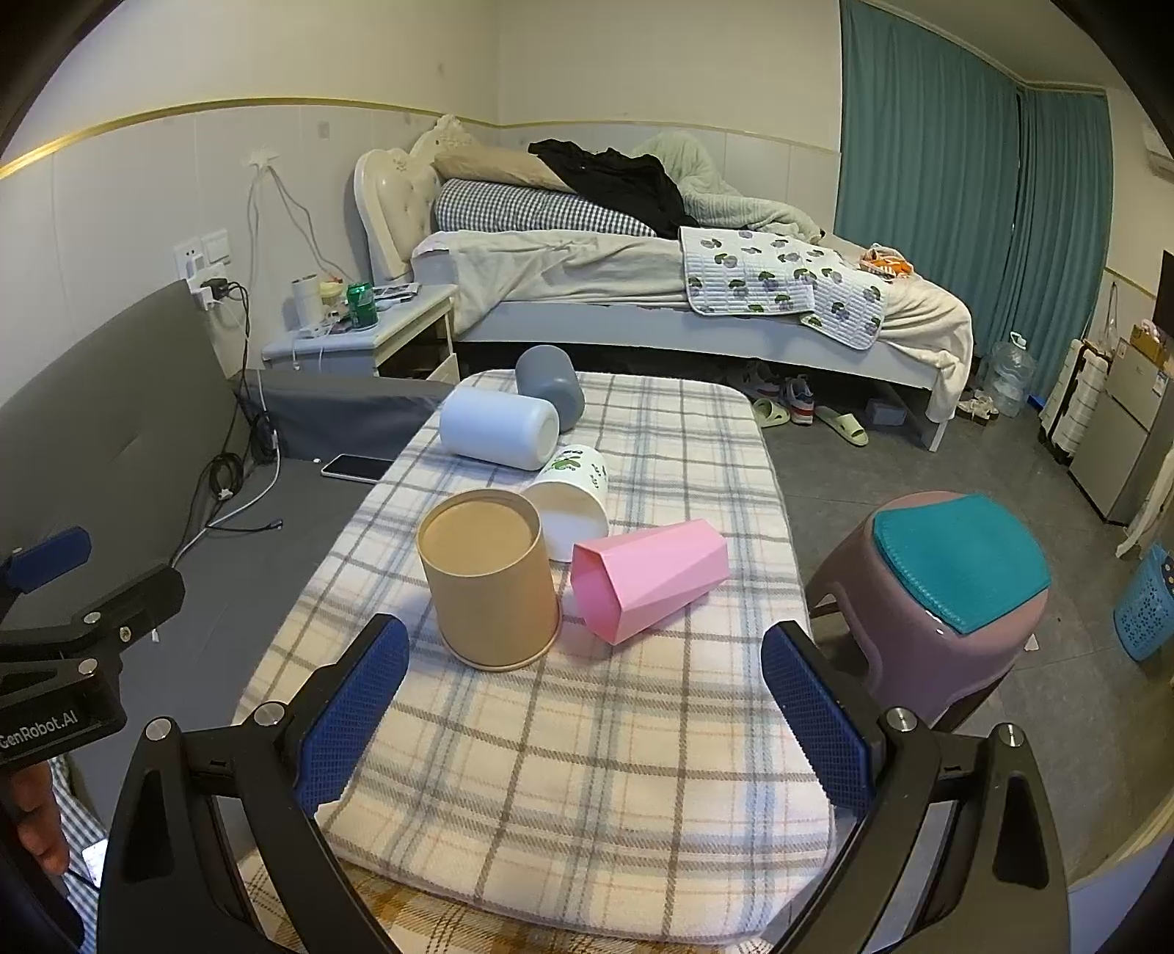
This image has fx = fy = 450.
Seen from the camera, does reaching the white cylindrical cup at (486, 425) from its left put the hand between the purple stool at (927, 667) and the white cylindrical cup at (486, 425)?
No
Turned a quarter turn counterclockwise, would the purple stool at (927, 667) sit above the white cylindrical cup at (486, 425) in the picture?
Yes
